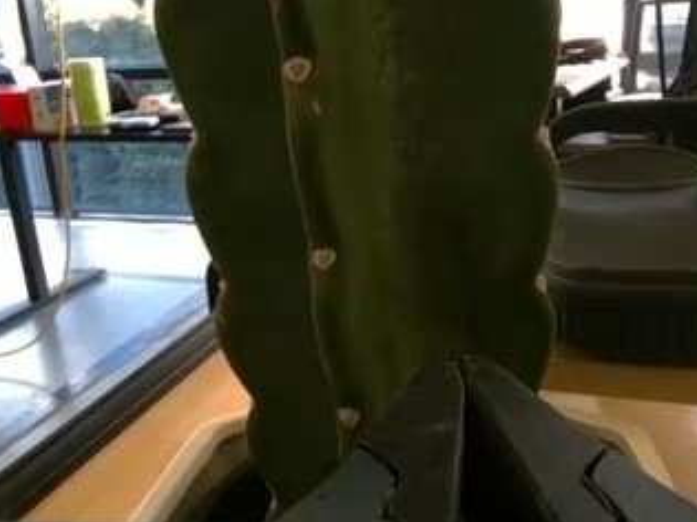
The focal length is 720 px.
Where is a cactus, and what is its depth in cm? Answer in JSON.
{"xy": [379, 5], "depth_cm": 10.2}
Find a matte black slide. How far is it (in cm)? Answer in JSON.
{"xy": [673, 286], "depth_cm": 20.3}
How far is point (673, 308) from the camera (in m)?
0.203
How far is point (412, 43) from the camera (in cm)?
10.3
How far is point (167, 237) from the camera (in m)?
3.873
